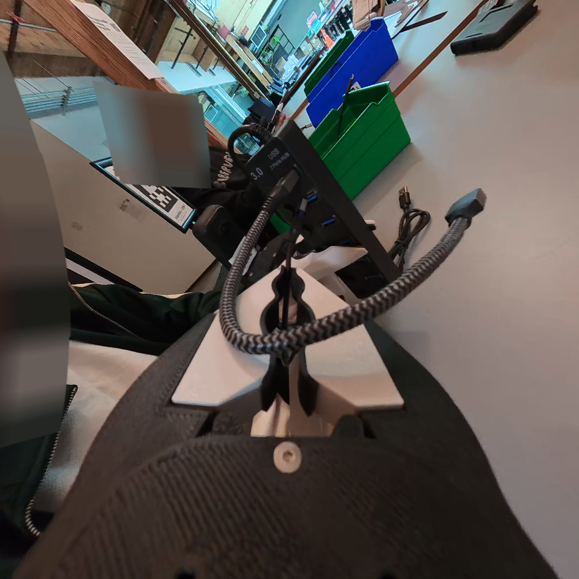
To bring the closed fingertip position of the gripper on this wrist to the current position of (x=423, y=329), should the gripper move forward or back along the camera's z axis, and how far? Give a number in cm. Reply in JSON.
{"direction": "forward", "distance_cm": 8.5}

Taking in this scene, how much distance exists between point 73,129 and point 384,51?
15.014 ft

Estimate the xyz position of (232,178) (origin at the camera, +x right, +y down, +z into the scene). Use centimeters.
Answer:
(-26.5, -51.3, 112.7)

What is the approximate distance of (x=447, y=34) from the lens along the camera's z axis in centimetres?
53.8

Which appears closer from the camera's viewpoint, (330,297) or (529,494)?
(330,297)

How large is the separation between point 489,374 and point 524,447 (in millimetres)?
47

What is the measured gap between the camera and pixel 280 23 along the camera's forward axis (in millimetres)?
4820

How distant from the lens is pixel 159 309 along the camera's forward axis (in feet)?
1.475

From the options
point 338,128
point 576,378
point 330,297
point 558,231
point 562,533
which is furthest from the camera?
point 338,128

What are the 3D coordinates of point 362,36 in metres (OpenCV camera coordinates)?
(0.240, -0.826, 0.792)

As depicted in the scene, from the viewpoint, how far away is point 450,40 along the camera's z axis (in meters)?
0.525

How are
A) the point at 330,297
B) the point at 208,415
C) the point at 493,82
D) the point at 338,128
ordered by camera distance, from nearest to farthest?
the point at 208,415
the point at 330,297
the point at 493,82
the point at 338,128

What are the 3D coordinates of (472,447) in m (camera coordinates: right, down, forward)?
(0.042, 0.036, 0.055)

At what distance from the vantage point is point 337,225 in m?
0.184

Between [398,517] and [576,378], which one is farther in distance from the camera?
[576,378]

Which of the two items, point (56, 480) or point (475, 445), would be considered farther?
point (56, 480)

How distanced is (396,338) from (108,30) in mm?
2146

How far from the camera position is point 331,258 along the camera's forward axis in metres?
0.199

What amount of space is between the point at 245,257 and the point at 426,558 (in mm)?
114

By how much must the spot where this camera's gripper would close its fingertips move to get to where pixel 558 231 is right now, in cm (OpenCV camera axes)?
(21.9, -3.3, 4.5)

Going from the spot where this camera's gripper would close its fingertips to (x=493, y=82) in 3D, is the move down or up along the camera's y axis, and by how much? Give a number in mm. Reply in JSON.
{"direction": "up", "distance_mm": 285}

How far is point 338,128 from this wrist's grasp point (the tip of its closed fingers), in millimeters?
548

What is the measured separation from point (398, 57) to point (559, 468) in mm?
979

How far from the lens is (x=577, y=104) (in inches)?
9.52

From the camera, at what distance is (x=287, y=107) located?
210.6 cm

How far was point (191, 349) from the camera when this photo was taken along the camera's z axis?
0.260ft
